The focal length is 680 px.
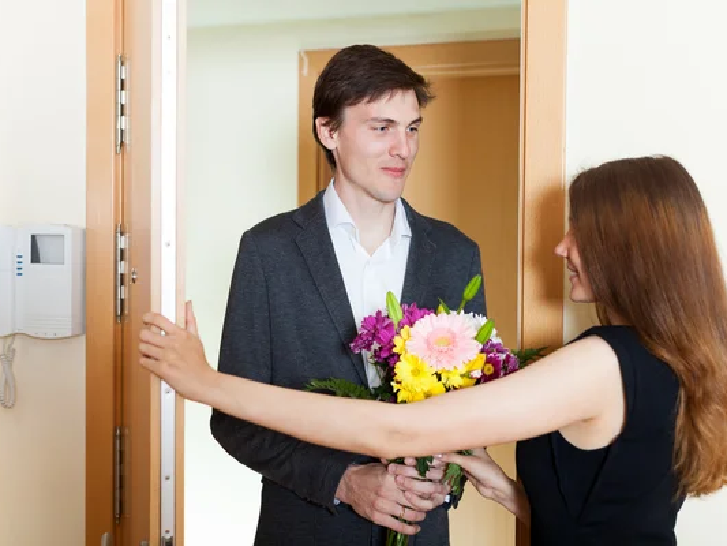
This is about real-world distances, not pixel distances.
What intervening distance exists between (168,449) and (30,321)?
0.68m

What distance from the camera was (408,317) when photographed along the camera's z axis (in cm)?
104

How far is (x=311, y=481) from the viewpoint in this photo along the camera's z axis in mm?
1217

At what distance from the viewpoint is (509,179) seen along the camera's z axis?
9.51 feet

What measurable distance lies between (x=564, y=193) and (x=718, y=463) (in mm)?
559

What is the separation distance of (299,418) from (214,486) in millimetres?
2503

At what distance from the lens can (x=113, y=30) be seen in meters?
1.52

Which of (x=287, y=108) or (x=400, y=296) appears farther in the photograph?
(x=287, y=108)

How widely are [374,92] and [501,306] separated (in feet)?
5.41

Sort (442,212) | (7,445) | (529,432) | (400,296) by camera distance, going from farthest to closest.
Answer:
(442,212) > (7,445) > (400,296) > (529,432)

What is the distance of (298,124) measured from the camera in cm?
302

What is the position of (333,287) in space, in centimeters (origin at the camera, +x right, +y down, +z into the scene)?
(-6, 3, 132)

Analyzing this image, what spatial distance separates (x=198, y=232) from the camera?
3167 mm

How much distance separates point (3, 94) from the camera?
1.62 meters

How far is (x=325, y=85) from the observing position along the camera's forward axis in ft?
4.80

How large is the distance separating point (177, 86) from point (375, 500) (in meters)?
0.75

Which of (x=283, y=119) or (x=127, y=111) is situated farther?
(x=283, y=119)

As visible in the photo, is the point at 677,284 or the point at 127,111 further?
the point at 127,111

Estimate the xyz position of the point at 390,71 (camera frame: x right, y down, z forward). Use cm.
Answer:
(6, -41, 141)

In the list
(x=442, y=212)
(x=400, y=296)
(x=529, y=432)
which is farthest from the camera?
(x=442, y=212)

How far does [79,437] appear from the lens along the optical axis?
163cm

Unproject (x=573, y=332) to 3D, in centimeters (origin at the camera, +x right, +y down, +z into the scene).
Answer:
(41, 12, 134)

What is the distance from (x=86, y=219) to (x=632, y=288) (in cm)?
119
